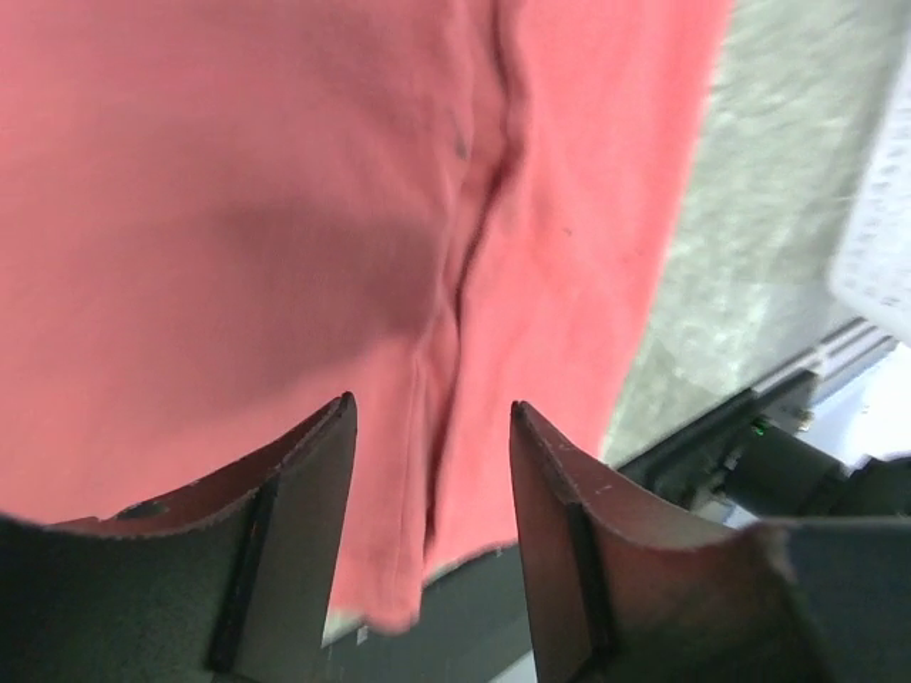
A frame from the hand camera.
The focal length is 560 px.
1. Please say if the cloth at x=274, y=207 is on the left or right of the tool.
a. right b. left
b. left
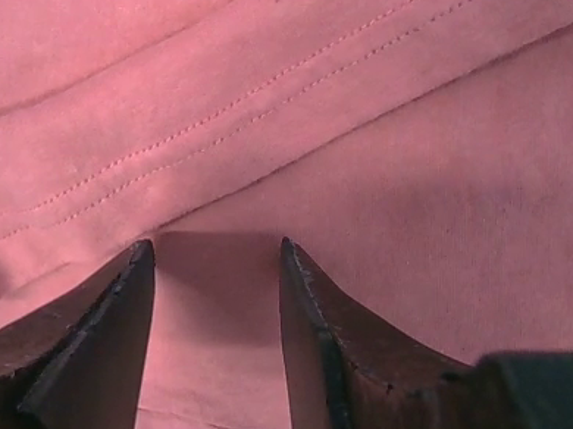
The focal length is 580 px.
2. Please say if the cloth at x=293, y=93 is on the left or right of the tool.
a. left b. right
b. right
